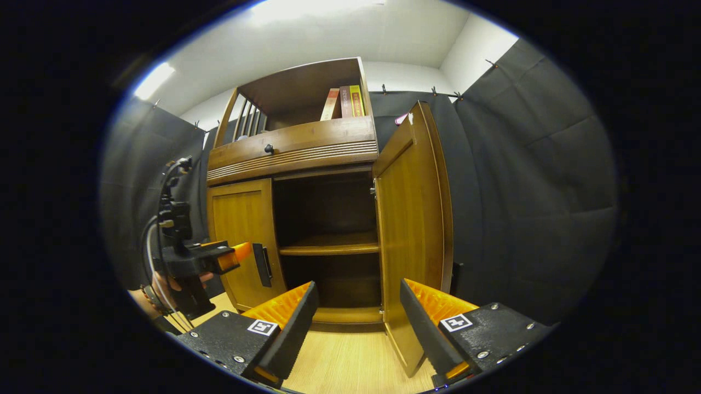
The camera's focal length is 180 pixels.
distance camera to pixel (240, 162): 44.9 centimeters
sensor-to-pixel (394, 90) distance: 110.0 centimeters
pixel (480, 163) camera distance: 84.0 centimeters
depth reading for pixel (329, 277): 76.1 centimeters
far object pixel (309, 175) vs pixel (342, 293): pixel (342, 293)
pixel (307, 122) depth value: 84.7 centimeters
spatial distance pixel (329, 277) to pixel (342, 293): 13.0 centimeters
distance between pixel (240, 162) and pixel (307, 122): 54.3 centimeters
